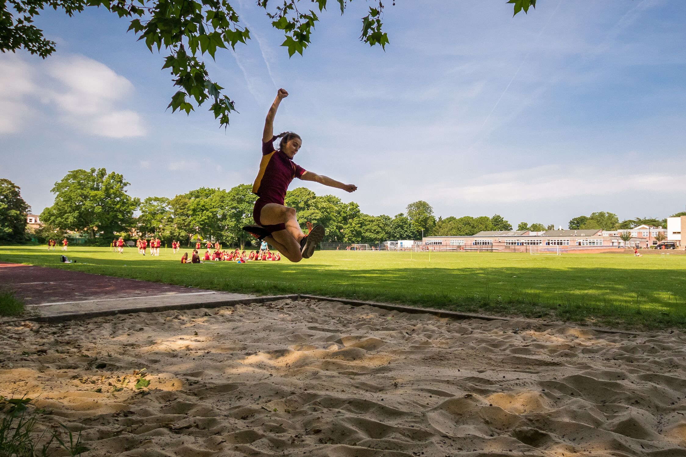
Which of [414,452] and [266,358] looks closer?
[414,452]

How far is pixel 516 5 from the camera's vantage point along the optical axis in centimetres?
457

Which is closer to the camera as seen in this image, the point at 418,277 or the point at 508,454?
the point at 508,454

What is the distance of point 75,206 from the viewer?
79.7 meters

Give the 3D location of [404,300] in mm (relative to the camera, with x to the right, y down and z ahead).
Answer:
(1229, 1403, 8154)

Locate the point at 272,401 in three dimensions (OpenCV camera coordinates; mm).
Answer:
(-512, 1296, 3262)

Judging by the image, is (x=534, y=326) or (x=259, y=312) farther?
(x=259, y=312)

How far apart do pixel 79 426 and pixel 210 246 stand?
7017 cm

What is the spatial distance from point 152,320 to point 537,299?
674 cm

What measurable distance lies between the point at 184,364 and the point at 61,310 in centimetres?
427

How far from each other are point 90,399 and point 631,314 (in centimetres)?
690

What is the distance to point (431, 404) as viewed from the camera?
3.07m

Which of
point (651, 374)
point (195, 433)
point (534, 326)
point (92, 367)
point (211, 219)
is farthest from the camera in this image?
point (211, 219)

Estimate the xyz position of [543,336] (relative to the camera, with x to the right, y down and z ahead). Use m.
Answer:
(2.53, 1.36, 5.12)

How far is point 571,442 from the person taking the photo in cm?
245

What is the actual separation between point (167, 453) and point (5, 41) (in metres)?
9.07

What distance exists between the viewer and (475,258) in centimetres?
3752

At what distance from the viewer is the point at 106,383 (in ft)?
12.4

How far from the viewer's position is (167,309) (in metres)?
7.58

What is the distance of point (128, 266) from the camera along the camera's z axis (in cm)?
2076

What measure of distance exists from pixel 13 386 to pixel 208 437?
190cm

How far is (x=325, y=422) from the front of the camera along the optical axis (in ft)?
9.28

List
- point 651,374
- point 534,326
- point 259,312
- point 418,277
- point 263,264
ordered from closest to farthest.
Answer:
1. point 651,374
2. point 534,326
3. point 259,312
4. point 418,277
5. point 263,264
